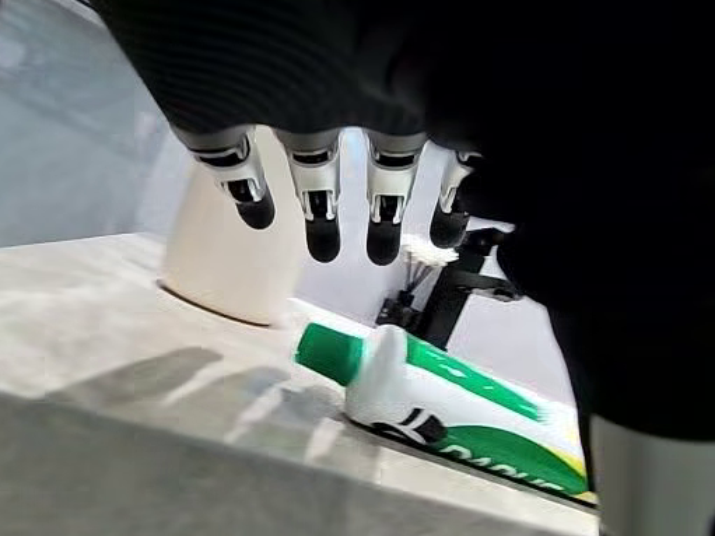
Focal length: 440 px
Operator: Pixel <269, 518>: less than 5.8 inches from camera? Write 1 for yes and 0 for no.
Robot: 1
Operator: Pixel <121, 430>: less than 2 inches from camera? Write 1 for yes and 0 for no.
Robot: 0
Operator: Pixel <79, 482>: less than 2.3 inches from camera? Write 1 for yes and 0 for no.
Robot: 0
